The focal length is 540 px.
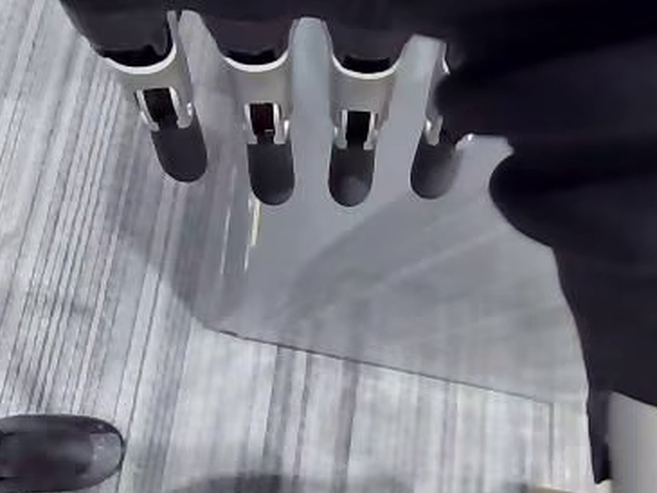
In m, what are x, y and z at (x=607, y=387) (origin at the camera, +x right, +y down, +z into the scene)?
(0.037, 0.019, 0.068)

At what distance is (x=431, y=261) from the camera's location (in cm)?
33.3

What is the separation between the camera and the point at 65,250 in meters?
0.561

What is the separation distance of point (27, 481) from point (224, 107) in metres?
0.425

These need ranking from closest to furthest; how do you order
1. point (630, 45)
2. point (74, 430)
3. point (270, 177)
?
point (630, 45)
point (270, 177)
point (74, 430)

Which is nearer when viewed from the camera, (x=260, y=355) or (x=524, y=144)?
(x=524, y=144)

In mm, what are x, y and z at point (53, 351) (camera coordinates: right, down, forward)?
(-262, 102, 540)

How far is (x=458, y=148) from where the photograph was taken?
137mm

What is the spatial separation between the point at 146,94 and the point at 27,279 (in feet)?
1.561

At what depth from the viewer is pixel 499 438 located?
0.671 m

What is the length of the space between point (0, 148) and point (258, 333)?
306 mm

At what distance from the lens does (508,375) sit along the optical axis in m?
0.612

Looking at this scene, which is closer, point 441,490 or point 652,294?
point 652,294

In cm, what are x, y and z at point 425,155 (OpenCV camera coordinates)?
(2.5, -2.3, 13.8)

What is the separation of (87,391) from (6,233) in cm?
16.9

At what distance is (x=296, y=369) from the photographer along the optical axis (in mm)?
611

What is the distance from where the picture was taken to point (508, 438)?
676 mm

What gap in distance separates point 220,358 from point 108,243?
0.163 metres

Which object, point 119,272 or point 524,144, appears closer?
point 524,144

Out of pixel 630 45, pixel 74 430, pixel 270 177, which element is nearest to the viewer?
pixel 630 45

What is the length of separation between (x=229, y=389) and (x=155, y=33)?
51.9 cm

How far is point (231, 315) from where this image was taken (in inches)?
22.75

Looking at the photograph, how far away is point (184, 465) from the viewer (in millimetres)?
554
